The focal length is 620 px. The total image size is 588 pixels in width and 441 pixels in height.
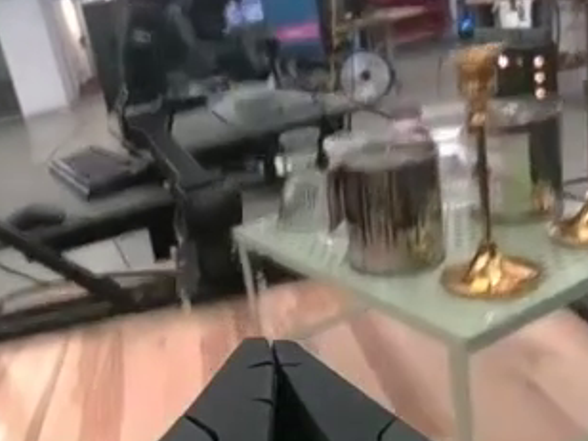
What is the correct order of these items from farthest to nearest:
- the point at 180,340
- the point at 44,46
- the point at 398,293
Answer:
1. the point at 44,46
2. the point at 180,340
3. the point at 398,293

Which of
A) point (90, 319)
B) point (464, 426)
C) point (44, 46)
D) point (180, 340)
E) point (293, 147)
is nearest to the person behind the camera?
point (464, 426)

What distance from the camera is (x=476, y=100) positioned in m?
0.422

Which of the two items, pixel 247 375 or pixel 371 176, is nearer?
pixel 247 375

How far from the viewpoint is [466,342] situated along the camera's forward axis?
396mm

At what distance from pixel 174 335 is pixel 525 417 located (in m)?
0.424

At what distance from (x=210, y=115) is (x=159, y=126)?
0.334 m

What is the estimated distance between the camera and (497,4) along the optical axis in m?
5.353

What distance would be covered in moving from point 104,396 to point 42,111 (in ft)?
14.399

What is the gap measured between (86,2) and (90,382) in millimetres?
4387

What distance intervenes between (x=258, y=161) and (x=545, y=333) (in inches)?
28.01

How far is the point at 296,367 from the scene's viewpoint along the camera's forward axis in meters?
0.091

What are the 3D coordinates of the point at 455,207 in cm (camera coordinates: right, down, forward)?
(14.9, -1.1, 60.7)

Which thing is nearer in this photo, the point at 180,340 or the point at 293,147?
the point at 180,340

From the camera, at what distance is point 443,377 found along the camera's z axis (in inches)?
24.34

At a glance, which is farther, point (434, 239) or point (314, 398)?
point (434, 239)

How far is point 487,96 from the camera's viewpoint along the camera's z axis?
0.421m

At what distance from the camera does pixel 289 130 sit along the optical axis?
1.258 m

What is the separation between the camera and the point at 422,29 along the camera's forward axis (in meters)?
5.315

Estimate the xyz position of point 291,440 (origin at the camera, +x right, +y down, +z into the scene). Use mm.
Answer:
(-1, 30, 84)

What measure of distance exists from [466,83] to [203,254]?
0.523m

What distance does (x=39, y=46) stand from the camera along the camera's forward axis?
4462mm

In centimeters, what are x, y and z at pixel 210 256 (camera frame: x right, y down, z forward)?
(-11.9, 5.2, 86.6)
